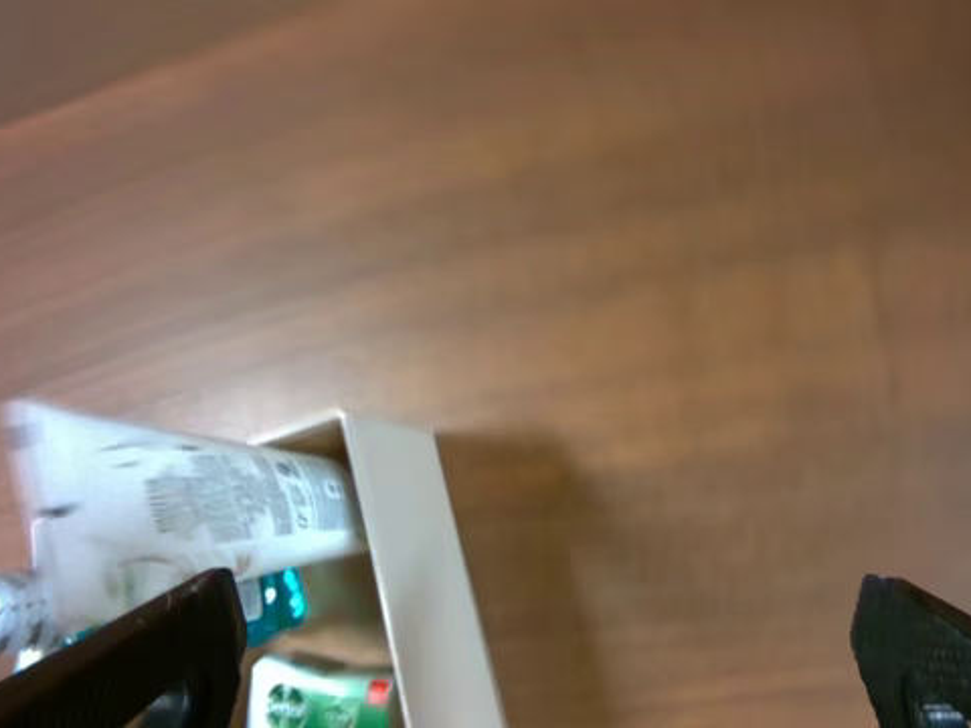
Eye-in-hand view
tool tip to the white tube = 20 centimetres.
